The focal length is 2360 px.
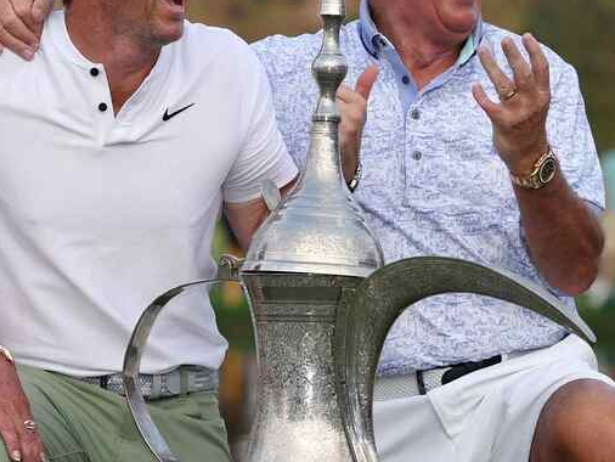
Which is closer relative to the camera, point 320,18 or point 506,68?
point 320,18

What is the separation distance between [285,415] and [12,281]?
3.21 ft

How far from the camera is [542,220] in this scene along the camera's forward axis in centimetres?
433

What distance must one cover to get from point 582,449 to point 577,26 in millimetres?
62559

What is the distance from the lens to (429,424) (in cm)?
464

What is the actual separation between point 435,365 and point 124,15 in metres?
0.92

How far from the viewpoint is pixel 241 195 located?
4.74m

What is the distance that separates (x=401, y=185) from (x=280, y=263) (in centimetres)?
110

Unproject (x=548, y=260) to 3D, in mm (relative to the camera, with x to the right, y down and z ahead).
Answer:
(452, 56, 4455)

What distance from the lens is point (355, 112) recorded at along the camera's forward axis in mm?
4202

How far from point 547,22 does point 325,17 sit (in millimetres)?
62623

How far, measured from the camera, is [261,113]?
4.71 meters

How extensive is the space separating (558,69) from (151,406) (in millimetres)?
1068

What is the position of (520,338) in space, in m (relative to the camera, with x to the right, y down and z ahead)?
(0.42, 0.21, 4.68)

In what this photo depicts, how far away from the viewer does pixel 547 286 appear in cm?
463

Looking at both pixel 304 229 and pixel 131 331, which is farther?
pixel 131 331

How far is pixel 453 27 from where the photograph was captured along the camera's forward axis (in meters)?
4.85

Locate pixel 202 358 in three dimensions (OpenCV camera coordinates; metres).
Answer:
(-0.21, 0.26, 4.75)

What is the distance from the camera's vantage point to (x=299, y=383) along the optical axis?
381 cm

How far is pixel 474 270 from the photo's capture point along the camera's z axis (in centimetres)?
388
